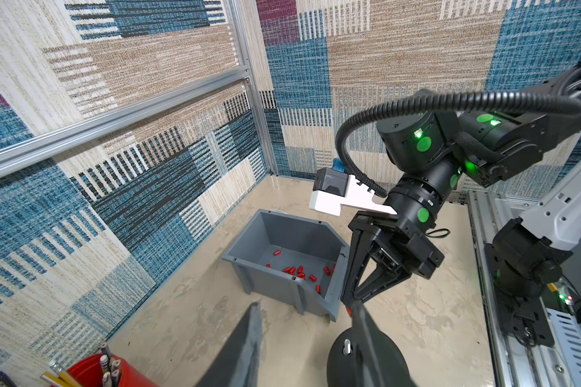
How far is the grey bin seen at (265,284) from my fingertips? In cm, please.
41.3

